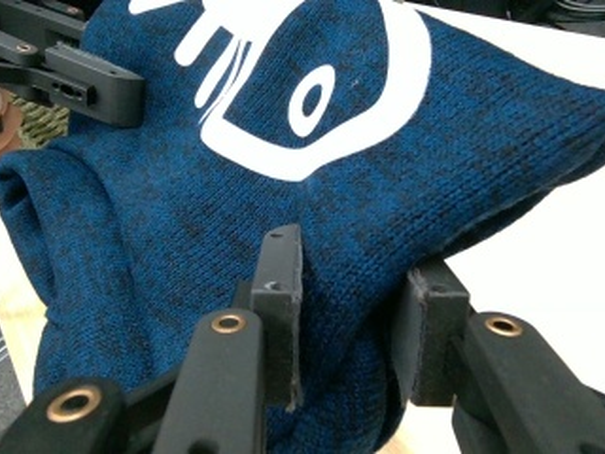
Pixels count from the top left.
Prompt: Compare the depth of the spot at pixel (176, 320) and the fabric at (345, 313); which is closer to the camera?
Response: the fabric at (345, 313)

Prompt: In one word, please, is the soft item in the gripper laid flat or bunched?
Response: Bunched

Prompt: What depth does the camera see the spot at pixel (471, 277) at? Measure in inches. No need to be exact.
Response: 11 inches

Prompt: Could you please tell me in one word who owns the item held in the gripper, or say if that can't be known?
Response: Unknown

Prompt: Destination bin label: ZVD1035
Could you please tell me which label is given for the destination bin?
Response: The destination bin label is ZVD1035.

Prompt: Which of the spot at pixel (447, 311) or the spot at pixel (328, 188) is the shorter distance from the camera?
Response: the spot at pixel (447, 311)

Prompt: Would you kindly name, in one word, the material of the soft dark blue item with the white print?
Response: Fabric

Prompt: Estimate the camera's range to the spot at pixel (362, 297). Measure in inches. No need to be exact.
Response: 3 inches

